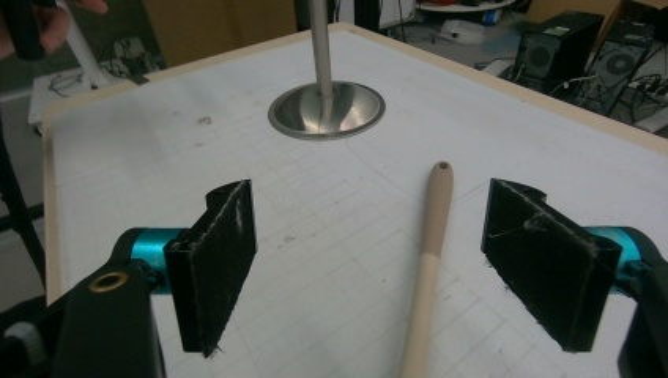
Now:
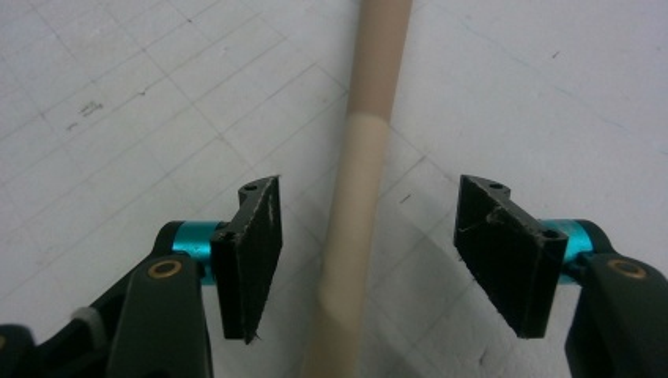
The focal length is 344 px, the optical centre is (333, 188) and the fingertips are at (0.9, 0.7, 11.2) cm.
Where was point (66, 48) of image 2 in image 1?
[275, 209]
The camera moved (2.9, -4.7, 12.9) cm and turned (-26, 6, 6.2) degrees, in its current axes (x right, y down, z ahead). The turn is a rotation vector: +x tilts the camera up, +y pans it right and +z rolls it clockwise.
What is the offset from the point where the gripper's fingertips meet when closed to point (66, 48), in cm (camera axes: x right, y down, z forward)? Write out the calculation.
Same point in image 1: (275, 209)
Lens distortion: small
With the camera's turn undone = (275, 209) rotated by (26, -6, -6.2) degrees = (224, 53)
Parallax in x = 224 - 66 = 158 px
Pixels from centre = 224 - 333 = -109 px
Depth = (focal length * move right - pixels from centre * move ahead) / parallax = (344 * 2.9 - (-109) * 12.9) / 158 = (997.6 - (-1406.1)) / 158 = 2403.7 / 158 = 15.2 cm
Right of the camera = (x - centre x) * depth / focal length = (66 - 333) * 15.2 / 344 = -11.8 cm
Down from the camera = (y - centre y) * depth / focal length = (48 - 188) * 15.2 / 344 = -6.2 cm
Offset = (right, down, depth) - fingertips = (-11.8, -6.2, 15.2) - (0.9, 0.7, 11.2) = (-12.7, -6.9, 4.0) cm
Would the fingertips close on that exact spot? no
